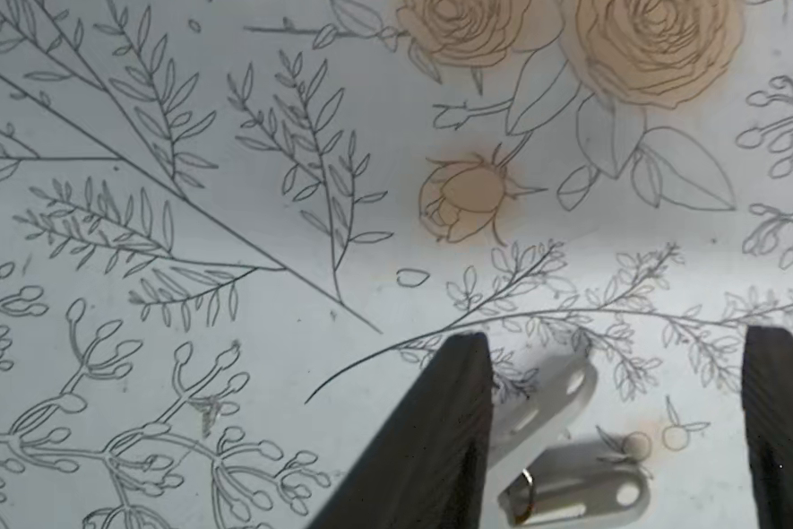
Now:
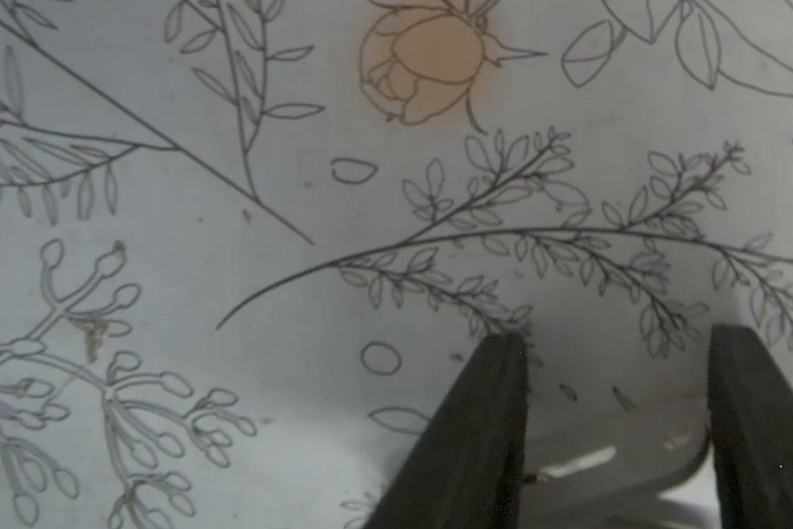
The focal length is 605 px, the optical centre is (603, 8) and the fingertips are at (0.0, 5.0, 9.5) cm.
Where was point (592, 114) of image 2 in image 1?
[578, 228]
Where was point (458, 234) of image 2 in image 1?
[485, 319]
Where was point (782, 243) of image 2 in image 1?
[709, 311]
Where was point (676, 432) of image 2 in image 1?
[642, 456]
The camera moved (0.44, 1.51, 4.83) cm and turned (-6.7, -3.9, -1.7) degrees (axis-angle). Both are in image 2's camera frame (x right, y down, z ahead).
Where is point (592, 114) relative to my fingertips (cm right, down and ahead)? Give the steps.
Same point in image 1: (578, 228)
Lens distortion: small, but non-square pixels can throw off triangulation
Depth by eye ≈ 8.9 cm
Right of the camera = (x - centre x) × depth / focal length = (592 - 603) × 8.9 / 605 = -0.2 cm
Down from the camera = (y - centre y) × depth / focal length = (114 - 8) × 8.9 / 605 = 1.6 cm
Offset = (right, down, depth) - fingertips = (-0.2, 1.6, 8.9) - (0.0, 5.0, 9.5) = (-0.2, -3.4, -0.6) cm
Is that point where the fingertips would close? no
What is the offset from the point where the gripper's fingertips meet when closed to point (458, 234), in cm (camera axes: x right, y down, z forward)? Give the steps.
Same point in image 1: (485, 319)
Lens distortion: small
Corrected for the turn = (485, 319) rotated by (6.7, 3.9, 1.7) degrees = (524, 229)
Parallax in x = 524 - 458 = 66 px
Pixels from centre = 524 - 603 = -79 px
Depth = (focal length × move right - pixels from centre × move ahead) / parallax = (605 × 0.44 - (-79) × 4.83) / 66 = (266.2 - (-381.57)) / 66 = 647.77 / 66 = 9.8 cm
Right of the camera ≈ -2.4 cm
Down from the camera ≈ 3.4 cm
Offset = (right, down, depth) - fingertips = (-2.4, 3.4, 9.8) - (0.0, 5.0, 9.5) = (-2.4, -1.6, 0.3) cm
Is that point where the fingertips would close? maybe
